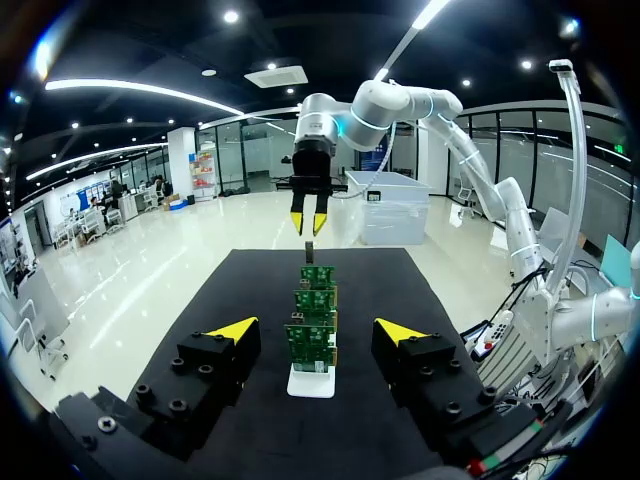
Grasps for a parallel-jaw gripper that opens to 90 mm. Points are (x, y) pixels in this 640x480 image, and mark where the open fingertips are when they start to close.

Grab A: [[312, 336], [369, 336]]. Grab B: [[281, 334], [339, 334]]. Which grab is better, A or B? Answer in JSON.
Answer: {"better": "B", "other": "finger_hits_object"}

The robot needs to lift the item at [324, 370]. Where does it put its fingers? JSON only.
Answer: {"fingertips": [[282, 330], [339, 336]]}

